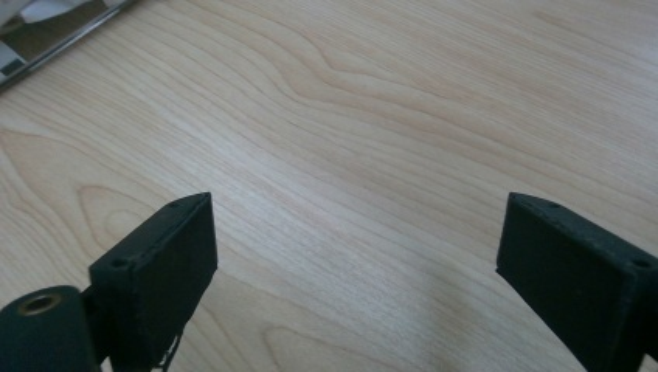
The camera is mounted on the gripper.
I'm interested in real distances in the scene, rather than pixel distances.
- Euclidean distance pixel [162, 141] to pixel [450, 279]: 0.13 m
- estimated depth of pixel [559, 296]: 0.07 m
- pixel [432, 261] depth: 0.13 m
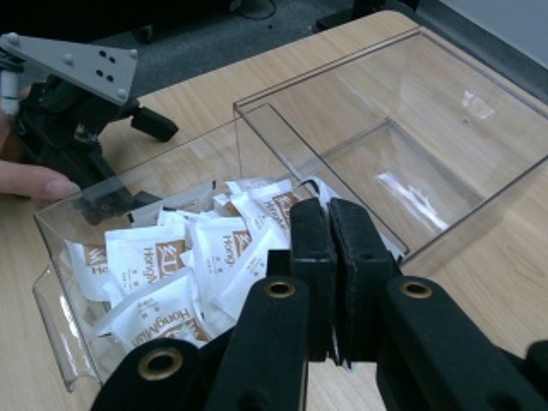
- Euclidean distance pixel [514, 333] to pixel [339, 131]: 0.23 m
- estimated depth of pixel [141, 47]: 1.47 m
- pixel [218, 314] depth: 0.23 m
